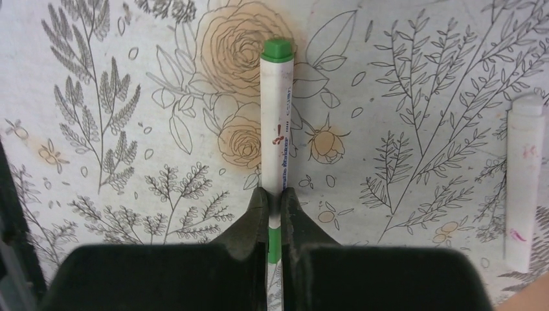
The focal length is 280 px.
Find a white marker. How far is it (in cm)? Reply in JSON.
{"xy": [277, 56], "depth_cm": 10.5}
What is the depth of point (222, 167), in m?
0.143
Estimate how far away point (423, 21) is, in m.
0.108
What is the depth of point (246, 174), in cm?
14.5
